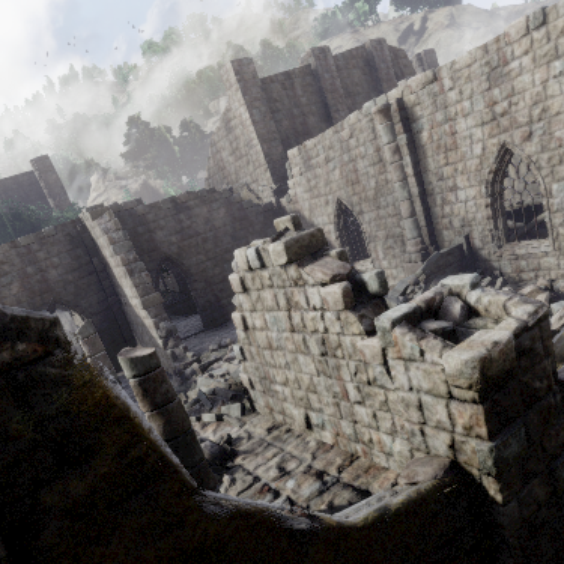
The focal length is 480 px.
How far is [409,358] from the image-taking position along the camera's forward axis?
556 centimetres

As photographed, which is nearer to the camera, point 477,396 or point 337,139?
point 477,396

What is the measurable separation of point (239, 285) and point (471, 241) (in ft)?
33.8

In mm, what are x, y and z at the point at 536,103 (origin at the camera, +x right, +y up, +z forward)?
(6814, 4648, 13580)

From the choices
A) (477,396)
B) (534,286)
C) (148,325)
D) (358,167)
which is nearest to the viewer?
(477,396)

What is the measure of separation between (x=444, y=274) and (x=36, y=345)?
47.9ft

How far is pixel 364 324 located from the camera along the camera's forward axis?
270 inches

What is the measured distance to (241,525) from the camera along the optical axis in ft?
12.8

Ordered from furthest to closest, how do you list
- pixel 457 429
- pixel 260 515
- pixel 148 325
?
1. pixel 148 325
2. pixel 457 429
3. pixel 260 515

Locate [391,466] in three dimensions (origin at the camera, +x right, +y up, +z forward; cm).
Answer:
(178, -299, 734)

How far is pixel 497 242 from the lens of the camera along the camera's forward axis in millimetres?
15824

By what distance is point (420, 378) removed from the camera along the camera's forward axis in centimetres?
551

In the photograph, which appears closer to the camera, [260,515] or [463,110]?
[260,515]

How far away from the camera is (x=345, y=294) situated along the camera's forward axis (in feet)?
22.6

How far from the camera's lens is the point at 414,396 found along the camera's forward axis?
570 centimetres

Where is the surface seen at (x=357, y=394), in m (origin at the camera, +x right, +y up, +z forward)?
(1.22, -1.83, 7.49)

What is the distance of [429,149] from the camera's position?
17.1 metres

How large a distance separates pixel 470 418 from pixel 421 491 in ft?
3.17

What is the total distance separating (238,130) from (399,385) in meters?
24.0

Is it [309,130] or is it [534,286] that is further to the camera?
[309,130]

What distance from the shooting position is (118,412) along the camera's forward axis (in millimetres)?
3503

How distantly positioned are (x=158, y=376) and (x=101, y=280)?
16720 millimetres

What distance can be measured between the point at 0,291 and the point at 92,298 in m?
3.52
